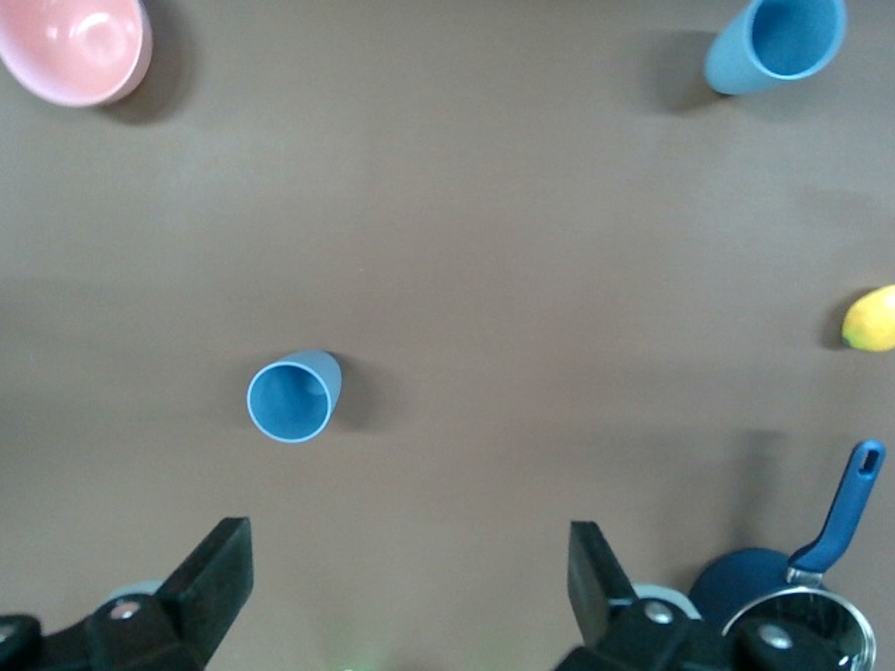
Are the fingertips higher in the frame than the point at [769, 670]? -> yes
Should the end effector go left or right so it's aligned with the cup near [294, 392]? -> left
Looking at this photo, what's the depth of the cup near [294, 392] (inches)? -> 22.7
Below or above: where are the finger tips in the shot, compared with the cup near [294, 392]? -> below
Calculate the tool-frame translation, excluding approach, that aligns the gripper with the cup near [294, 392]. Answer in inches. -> left by 6.0 and down by 1.8
